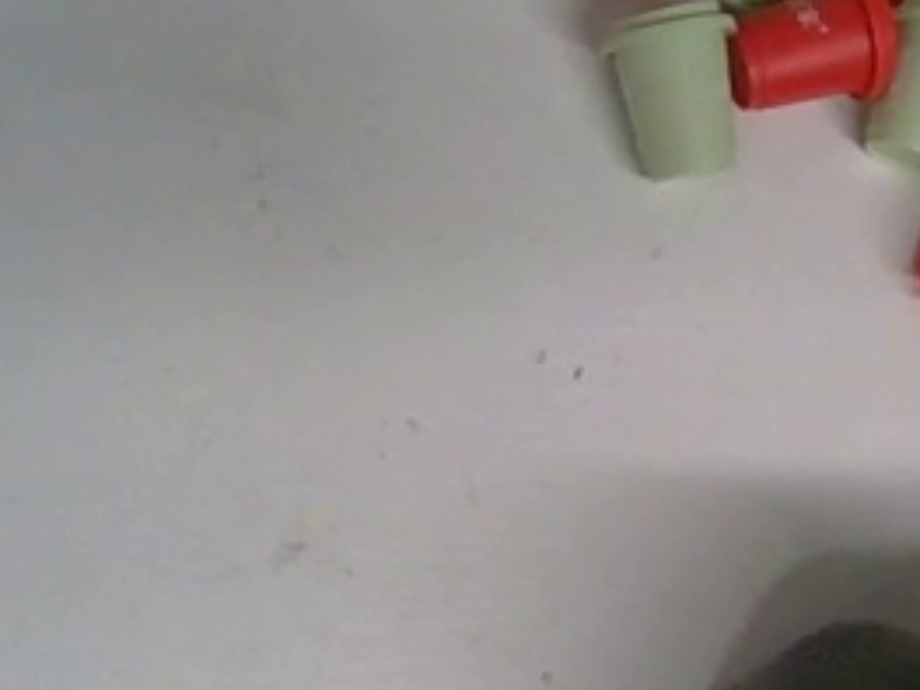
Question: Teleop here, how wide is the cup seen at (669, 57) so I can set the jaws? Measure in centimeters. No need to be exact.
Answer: Something like 3 cm.

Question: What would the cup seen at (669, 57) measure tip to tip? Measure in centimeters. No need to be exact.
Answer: It comes to about 4 cm.

